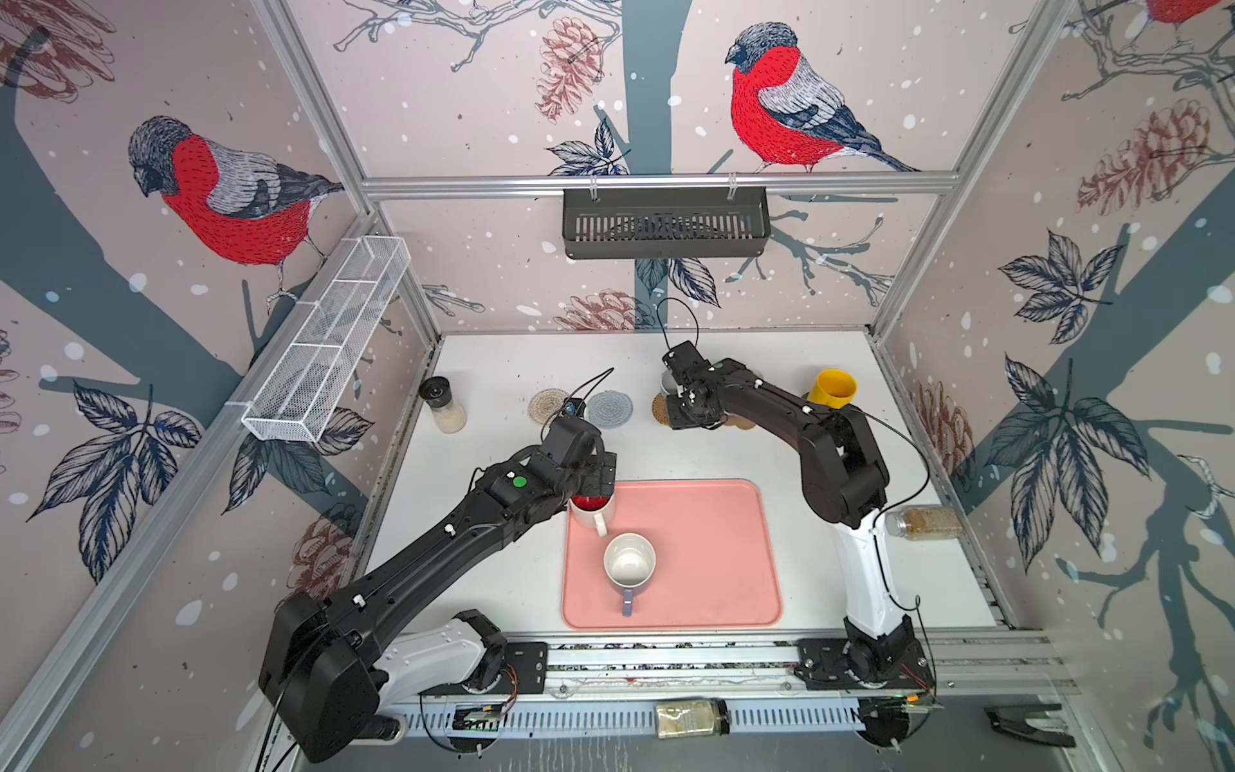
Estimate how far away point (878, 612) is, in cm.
63.1
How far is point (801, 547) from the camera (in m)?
0.871
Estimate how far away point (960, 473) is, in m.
0.970
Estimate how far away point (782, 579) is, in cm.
83.3
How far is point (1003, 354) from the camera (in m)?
0.830
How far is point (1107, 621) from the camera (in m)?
0.669
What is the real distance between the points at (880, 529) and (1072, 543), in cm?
37.2
